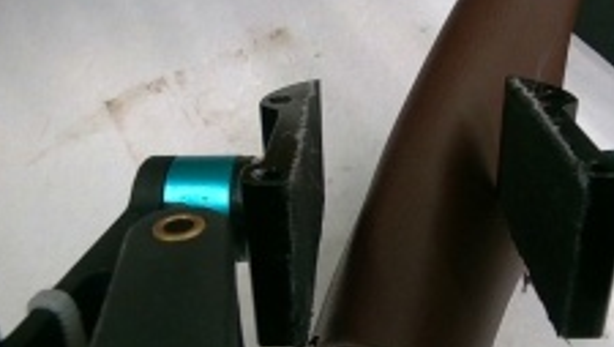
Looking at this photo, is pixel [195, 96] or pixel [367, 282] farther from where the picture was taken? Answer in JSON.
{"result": "pixel [195, 96]"}
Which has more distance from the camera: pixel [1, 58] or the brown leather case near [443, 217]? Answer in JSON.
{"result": "pixel [1, 58]"}
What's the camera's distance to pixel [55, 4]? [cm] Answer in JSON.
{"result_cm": 25.9}
